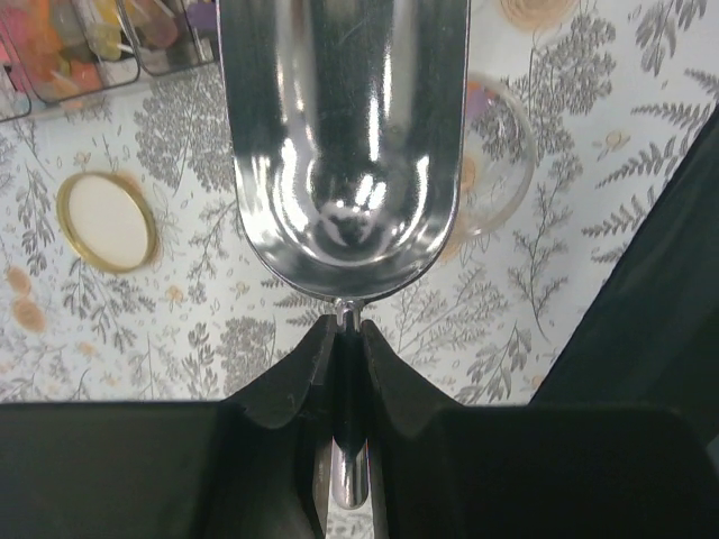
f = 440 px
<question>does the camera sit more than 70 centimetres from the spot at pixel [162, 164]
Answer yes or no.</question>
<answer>No.</answer>
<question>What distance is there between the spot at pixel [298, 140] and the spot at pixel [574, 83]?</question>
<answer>20.2 centimetres.</answer>
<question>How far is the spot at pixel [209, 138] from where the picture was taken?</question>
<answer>30.7 centimetres.</answer>
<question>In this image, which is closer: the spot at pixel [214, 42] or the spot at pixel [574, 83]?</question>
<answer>The spot at pixel [574, 83].</answer>
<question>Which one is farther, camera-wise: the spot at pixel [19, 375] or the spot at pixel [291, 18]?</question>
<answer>The spot at pixel [19, 375].</answer>
